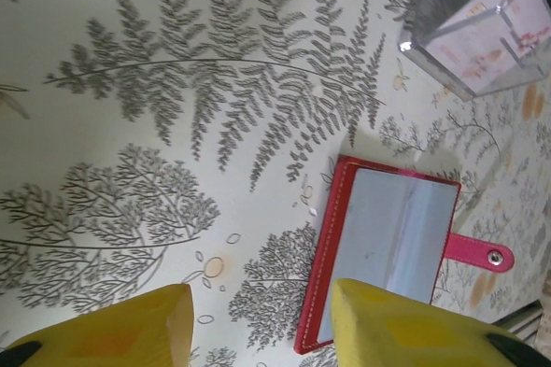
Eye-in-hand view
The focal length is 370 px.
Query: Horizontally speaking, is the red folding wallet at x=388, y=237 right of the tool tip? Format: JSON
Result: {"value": true}
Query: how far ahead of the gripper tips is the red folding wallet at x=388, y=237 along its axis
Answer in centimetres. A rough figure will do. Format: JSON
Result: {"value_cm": 11}
